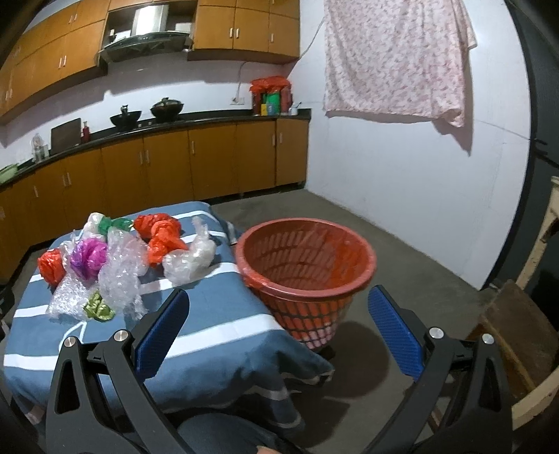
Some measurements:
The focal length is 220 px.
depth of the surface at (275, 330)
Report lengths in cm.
25.6 centimetres.
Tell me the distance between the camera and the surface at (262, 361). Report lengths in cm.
22.1 centimetres.
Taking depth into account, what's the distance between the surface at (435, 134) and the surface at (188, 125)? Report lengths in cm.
174.7 centimetres.
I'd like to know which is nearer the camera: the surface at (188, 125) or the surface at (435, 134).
The surface at (435, 134).
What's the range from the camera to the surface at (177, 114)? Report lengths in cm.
157.7 centimetres.
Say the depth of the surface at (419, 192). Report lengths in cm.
116.4 centimetres.
